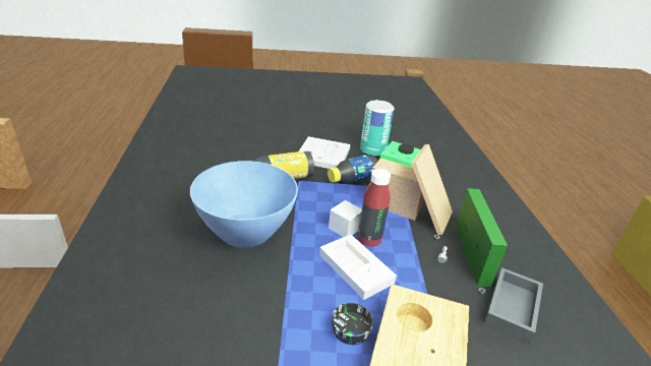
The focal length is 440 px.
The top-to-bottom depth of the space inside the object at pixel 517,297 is 2 cm.
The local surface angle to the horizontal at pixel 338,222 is 90 degrees.
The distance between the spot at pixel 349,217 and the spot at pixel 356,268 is 10 cm.
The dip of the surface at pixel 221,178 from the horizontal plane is 71 degrees.
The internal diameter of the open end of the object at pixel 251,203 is 18 cm.
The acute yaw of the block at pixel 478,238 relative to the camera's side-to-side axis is 89 degrees.
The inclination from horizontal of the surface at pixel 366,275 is 1 degree.
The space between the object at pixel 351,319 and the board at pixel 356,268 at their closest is 3 cm.
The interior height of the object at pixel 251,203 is 9 cm.
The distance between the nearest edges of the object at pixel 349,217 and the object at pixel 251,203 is 7 cm.
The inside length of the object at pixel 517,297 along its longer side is 10 cm.
